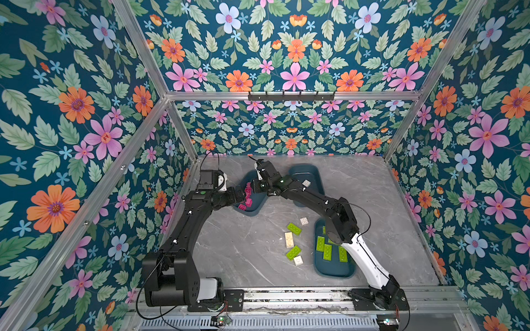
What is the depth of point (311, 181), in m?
1.083
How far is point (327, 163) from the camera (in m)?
1.188
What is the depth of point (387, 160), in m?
1.253
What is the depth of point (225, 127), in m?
1.101
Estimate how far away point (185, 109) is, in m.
1.013
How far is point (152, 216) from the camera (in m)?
0.899
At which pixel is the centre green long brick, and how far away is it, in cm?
(321, 243), 88.4 cm
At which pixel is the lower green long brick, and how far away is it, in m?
(296, 250), 0.870 m
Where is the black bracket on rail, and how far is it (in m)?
(283, 98), 0.933 m
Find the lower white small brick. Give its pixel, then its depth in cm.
(298, 260), 83.7 cm
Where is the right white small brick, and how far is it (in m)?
(304, 221), 0.950 m
